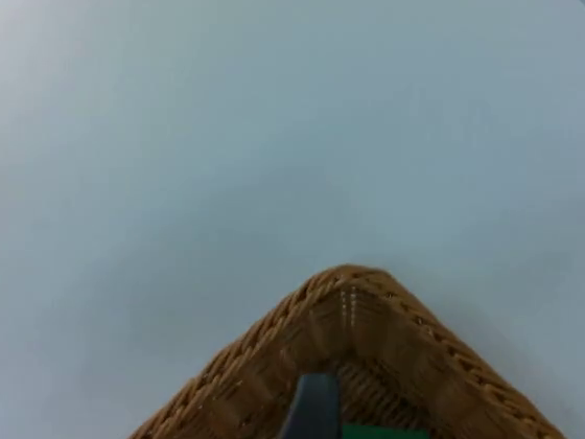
**What depth does the camera see the spot at pixel [118, 400] at?**
41.3 centimeters.

**quick q: the spot at pixel [297, 100] under 25 centimeters from the cam? True or false?**
False.

**ok so the spot at pixel [581, 9] and the spot at pixel [248, 300], which one is further away from the camera in this shot**
The spot at pixel [581, 9].

**the spot at pixel [179, 304] further than 110 centimeters from cam
True or false?**
False.

**How much distance separates the camera from the spot at pixel [356, 47]?**
53.3 centimeters.

**What distance is there between the spot at pixel [306, 175] and the spot at pixel [356, 47]?**
12.8 centimeters.

**please estimate depth for the spot at pixel [306, 175]**
48.1 centimeters.

